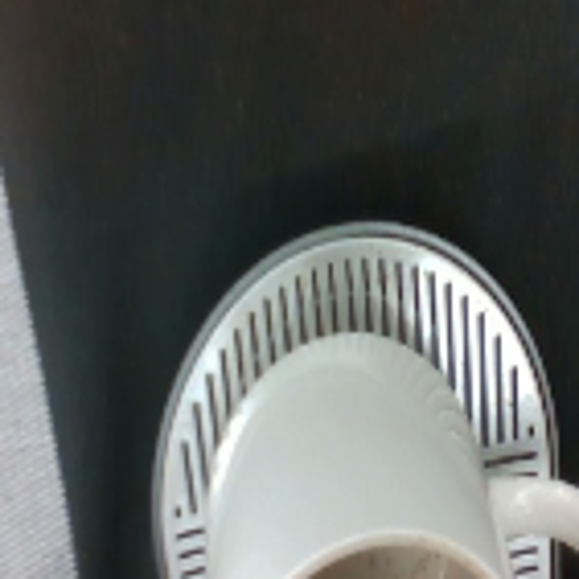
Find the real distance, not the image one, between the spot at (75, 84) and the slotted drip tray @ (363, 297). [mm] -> Approx. 109 millimetres.
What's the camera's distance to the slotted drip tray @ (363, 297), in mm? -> Approx. 346 millimetres.
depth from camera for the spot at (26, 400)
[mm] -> Approx. 375 millimetres.
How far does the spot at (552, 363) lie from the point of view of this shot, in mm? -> Approx. 384 millimetres.
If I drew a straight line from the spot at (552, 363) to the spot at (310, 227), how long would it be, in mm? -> Approx. 101 millimetres.
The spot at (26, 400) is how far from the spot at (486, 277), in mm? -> Approx. 170 millimetres.
